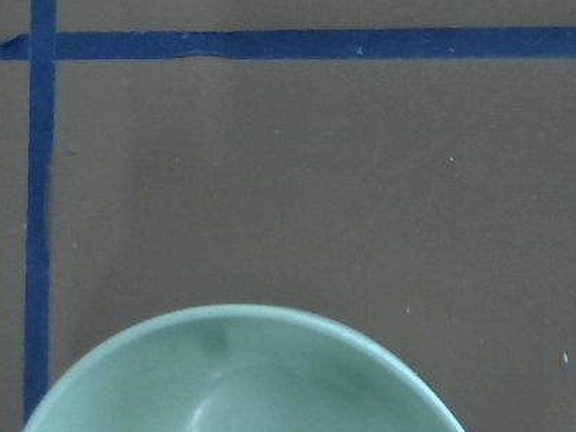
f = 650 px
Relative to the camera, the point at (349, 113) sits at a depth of 216mm.
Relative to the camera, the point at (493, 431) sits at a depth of 215mm.
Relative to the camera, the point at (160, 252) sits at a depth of 232mm.
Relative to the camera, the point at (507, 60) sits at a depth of 205mm.
